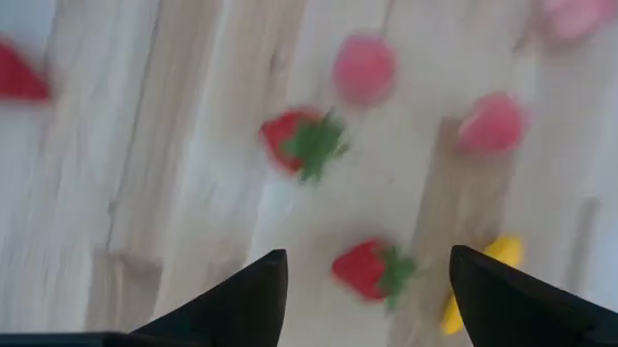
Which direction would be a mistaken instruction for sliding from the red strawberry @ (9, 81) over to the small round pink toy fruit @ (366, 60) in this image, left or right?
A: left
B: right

A: left

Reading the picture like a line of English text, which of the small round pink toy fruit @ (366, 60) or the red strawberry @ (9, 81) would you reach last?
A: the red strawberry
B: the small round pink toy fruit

B: the small round pink toy fruit

